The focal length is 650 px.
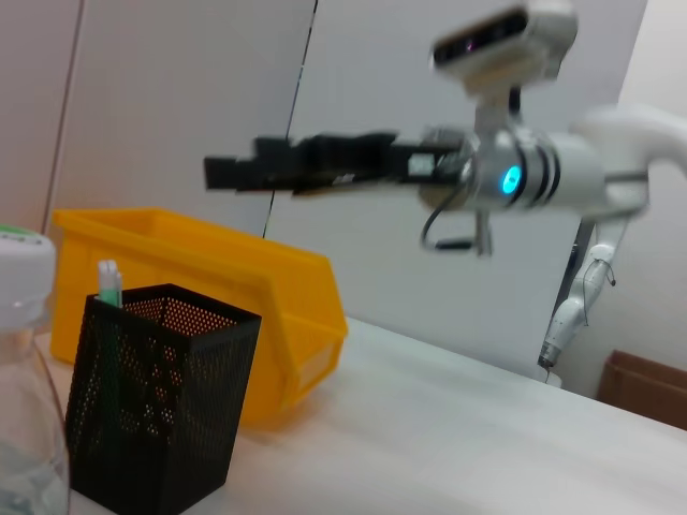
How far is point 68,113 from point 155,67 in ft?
0.376

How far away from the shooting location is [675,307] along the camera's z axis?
2.668 meters

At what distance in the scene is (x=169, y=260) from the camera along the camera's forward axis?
47.8 centimetres

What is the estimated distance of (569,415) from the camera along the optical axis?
0.704 meters

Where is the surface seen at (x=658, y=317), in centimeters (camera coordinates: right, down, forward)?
(131.3, 23.0, 269.3)

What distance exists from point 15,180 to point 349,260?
0.472 metres

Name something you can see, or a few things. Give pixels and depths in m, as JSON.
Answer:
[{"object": "bottle", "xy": [16, 366], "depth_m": 0.159}, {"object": "yellow bin", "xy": [216, 269], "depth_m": 0.467}]

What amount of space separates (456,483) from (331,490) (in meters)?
0.107

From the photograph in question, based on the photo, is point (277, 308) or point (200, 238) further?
point (200, 238)

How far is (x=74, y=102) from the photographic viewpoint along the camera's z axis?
0.563 m

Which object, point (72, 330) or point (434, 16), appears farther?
point (434, 16)

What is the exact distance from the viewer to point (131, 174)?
65.4 centimetres

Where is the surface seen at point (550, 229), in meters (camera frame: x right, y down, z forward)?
(0.265, -0.039, 0.815)

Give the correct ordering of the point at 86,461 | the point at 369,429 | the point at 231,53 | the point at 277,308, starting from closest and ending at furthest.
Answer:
the point at 86,461 → the point at 277,308 → the point at 369,429 → the point at 231,53

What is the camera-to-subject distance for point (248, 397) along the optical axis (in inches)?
18.90

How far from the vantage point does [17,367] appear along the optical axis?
6.28 inches

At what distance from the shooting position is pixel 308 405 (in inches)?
22.26

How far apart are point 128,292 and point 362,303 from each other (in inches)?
21.63
